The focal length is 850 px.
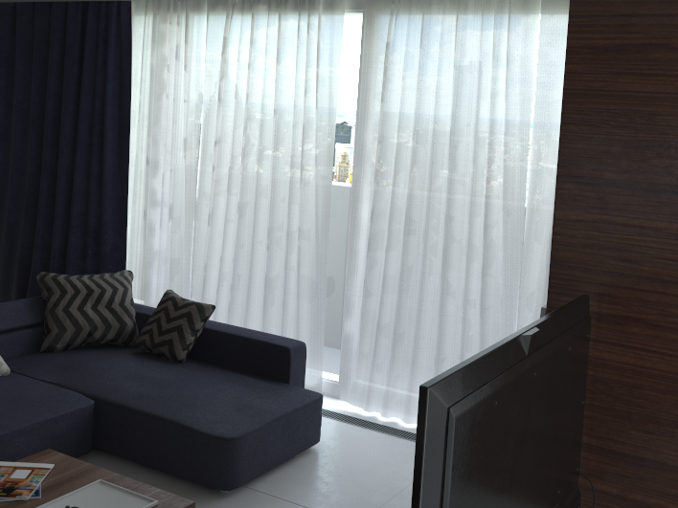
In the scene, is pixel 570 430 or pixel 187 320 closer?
pixel 570 430

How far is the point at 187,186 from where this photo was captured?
5984 millimetres

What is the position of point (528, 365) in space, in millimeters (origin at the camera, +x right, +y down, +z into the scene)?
(479, 281, 2176)

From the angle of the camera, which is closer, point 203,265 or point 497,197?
point 497,197

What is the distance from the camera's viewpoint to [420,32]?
4923 millimetres

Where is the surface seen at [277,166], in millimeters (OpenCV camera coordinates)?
(-406, -573, 5546)

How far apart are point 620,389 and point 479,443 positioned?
1.11m

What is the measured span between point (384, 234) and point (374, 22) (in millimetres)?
1301

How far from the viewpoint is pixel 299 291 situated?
218 inches

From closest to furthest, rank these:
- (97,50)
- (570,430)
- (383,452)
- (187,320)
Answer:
1. (570,430)
2. (383,452)
3. (187,320)
4. (97,50)

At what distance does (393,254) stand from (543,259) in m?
0.93

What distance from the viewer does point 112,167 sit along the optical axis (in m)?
6.26

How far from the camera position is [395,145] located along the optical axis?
5099 millimetres

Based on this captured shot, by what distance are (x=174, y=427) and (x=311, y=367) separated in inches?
59.4

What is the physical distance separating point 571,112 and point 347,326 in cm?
281

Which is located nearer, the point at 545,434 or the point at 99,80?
the point at 545,434

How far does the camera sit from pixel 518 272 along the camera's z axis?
4738 mm

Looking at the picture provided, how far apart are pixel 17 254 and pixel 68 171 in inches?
34.2

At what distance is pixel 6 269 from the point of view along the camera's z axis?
6.96m

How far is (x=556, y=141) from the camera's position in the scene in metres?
4.58

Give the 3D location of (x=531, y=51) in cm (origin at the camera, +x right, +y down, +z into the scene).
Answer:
(107, -112, 455)

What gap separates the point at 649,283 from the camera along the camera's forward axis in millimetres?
2753

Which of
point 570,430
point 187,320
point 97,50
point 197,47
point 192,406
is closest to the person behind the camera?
point 570,430
